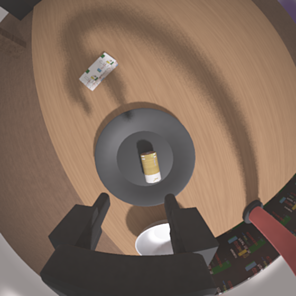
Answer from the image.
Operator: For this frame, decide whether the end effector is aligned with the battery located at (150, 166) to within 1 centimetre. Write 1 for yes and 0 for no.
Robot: 0
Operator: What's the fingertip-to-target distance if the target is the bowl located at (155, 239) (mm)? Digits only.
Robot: 277
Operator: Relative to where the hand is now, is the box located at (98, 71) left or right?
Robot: left
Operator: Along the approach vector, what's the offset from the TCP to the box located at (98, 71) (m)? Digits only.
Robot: 0.129
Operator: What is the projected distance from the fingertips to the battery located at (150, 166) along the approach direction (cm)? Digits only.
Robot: 11.4
